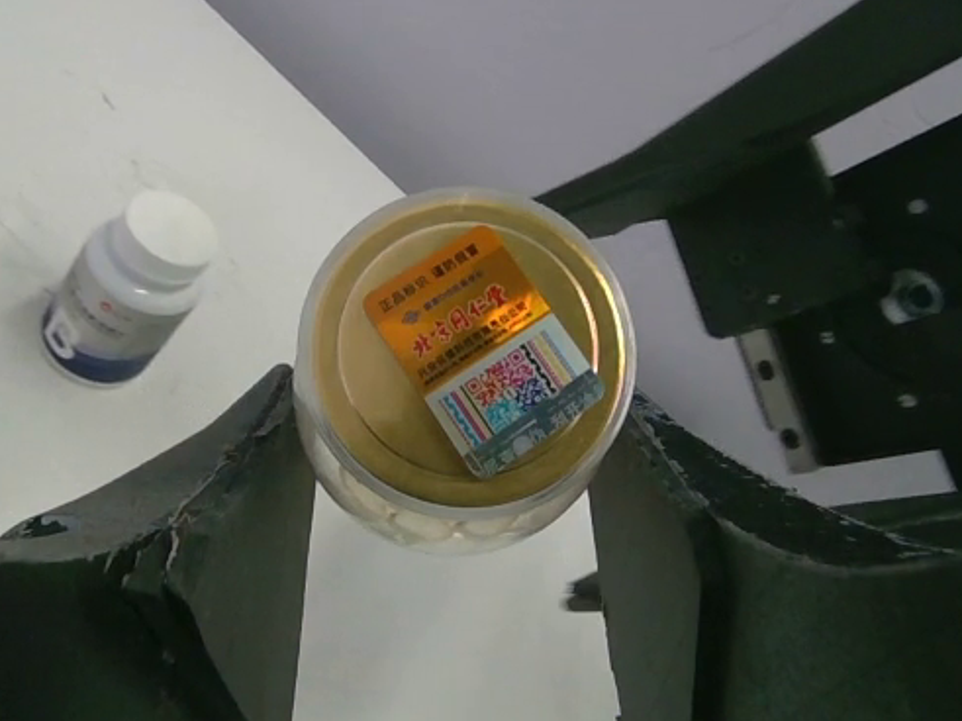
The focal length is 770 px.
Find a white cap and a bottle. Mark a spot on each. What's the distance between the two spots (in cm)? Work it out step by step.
White cap: pixel (163, 238), depth ≈ 30.0 cm
Bottle: pixel (132, 287), depth ≈ 30.2 cm
Offset in the image plane ≈ 2.3 cm
Depth offset = 30.2 - 30.0 = 0.2 cm
Straight-line distance = √(offset in the image plane² + depth offset²) = √(2.3² + 0.2²) = 2.3 cm
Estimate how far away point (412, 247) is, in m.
0.090
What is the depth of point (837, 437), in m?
0.209
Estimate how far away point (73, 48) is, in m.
0.460
